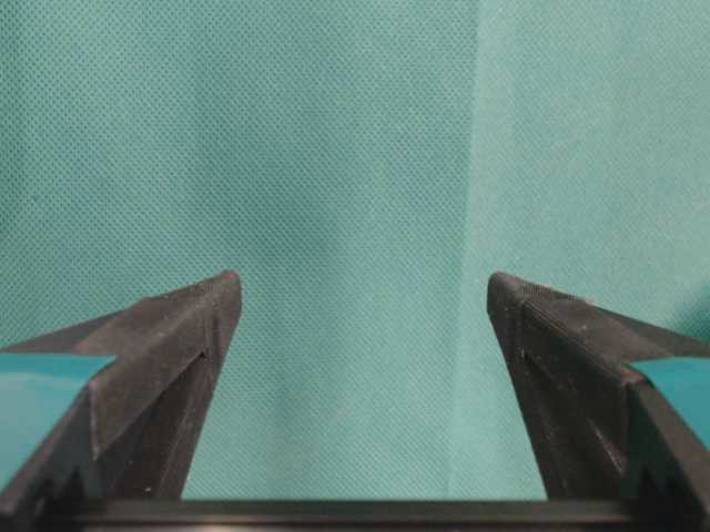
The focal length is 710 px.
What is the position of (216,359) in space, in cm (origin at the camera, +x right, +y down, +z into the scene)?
(-2.7, 2.1, 15.0)

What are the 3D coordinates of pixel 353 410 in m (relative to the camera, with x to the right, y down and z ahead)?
(0.003, 0.046, 0.216)

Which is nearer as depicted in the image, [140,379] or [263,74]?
[140,379]

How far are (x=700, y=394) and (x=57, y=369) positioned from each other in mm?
84

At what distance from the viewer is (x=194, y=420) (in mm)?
139

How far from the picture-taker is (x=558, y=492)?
12.5 centimetres

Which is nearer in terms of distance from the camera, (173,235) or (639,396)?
(639,396)

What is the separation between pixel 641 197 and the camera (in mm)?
213

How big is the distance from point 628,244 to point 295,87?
111mm

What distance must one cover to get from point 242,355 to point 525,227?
0.304 feet

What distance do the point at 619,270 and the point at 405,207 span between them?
0.07 m

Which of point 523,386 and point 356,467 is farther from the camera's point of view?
point 356,467

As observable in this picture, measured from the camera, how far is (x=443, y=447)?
22.1cm

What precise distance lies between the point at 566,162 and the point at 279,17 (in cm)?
9.3

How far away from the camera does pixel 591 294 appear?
21.7 centimetres

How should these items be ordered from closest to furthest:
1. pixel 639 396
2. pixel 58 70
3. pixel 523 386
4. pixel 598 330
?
pixel 639 396
pixel 598 330
pixel 523 386
pixel 58 70

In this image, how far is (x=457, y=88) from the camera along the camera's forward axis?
0.663ft

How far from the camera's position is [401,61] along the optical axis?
0.20m

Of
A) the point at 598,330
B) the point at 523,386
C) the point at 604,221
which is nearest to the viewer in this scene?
the point at 598,330

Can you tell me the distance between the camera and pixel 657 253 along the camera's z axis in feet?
0.71

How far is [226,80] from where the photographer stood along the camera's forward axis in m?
0.20

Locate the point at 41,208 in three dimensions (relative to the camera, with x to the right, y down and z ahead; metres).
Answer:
(-0.084, -0.015, 0.197)

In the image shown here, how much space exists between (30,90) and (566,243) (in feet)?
0.52
